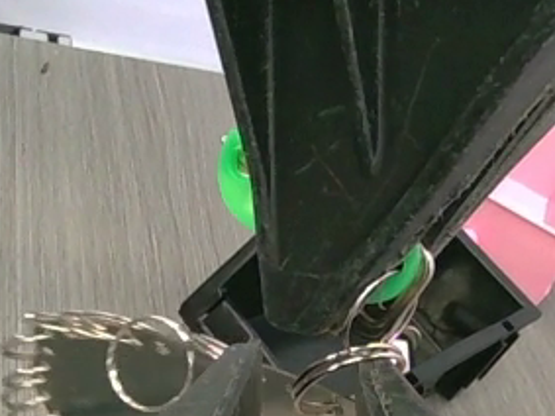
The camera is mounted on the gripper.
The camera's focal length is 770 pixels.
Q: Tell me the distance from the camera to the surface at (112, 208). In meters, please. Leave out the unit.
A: 0.512
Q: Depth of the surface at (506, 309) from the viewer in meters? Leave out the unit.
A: 0.466
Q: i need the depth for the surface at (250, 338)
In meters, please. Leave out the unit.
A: 0.415
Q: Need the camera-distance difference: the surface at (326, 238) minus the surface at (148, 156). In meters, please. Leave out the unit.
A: -0.432
